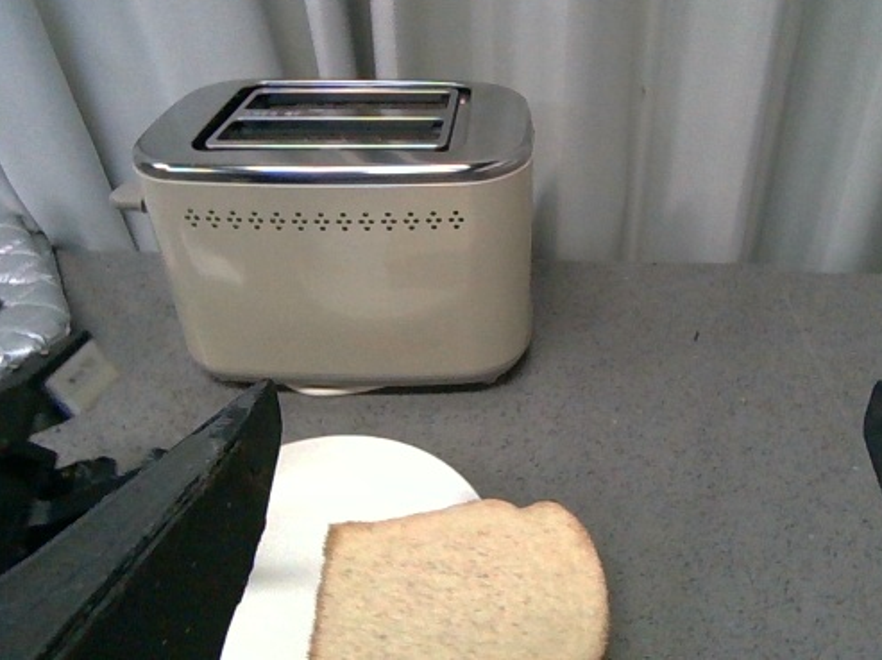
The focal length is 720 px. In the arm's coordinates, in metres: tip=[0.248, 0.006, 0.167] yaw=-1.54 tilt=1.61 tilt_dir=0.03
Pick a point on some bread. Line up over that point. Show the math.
Bread: at (464, 580)
Spot straight below the gripper: below the picture
Error right in the picture ≈ -0.034 m
Error up in the picture ≈ 0.158 m
Picture right, in the arm's axes = (cos(yaw), sin(yaw)) = (cos(-1.54), sin(-1.54)) = (0.031, -1.000)
Picture up, in the arm's axes = (-sin(yaw), cos(yaw)) = (1.000, 0.031)
Move = error right · picture right + error up · picture up = -0.034 · (0.031, -1.000) + 0.158 · (1.000, 0.031) = (0.157, 0.039) m
Target = tip + move = (0.248, 0.006) + (0.157, 0.039) = (0.405, 0.045) m
Length of the move = √(0.157² + 0.039²) = 0.162 m
Lined up before moving (within 0.02 m)? 0.162 ≥ 0.02, so no
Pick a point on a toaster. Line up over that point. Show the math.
Toaster: at (347, 240)
Spot straight below the gripper: below the picture
Error right in the picture ≈ -0.106 m
Error up in the picture ≈ 0.309 m
Picture right, in the arm's axes = (cos(yaw), sin(yaw)) = (cos(-1.54), sin(-1.54)) = (0.031, -1.000)
Picture up, in the arm's axes = (-sin(yaw), cos(yaw)) = (1.000, 0.031)
Move = error right · picture right + error up · picture up = -0.106 · (0.031, -1.000) + 0.309 · (1.000, 0.031) = (0.306, 0.116) m
Target = tip + move = (0.248, 0.006) + (0.306, 0.116) = (0.554, 0.122) m
Length of the move = √(0.306² + 0.116²) = 0.327 m
Lined up before moving (within 0.02 m)? 0.327 ≥ 0.02, so no
